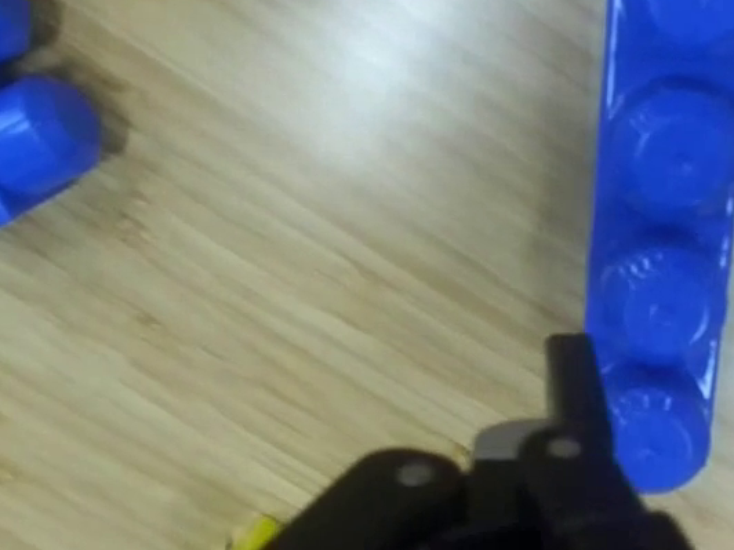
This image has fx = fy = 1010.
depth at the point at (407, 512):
0.112 metres
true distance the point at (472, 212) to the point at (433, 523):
0.157 metres
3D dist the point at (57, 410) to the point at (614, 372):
0.176 metres
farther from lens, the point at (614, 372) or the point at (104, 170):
the point at (104, 170)
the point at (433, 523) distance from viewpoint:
0.114 metres
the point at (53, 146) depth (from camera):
0.255 metres
